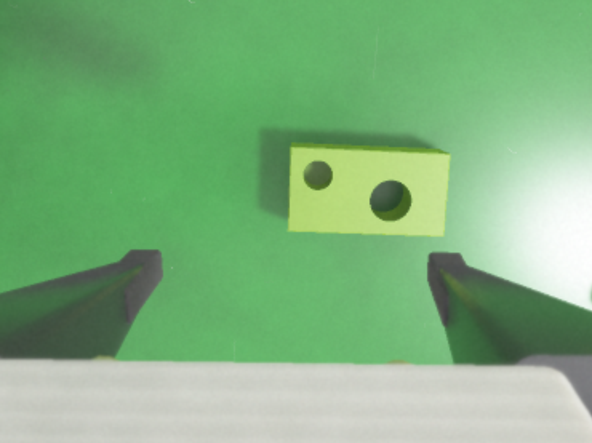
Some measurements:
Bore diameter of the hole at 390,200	0.7 inches
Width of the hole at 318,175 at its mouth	0.5 inches
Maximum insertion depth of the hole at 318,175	0.6 inches
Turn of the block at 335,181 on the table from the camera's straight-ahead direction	88°
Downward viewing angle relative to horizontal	78°
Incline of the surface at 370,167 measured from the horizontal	0°
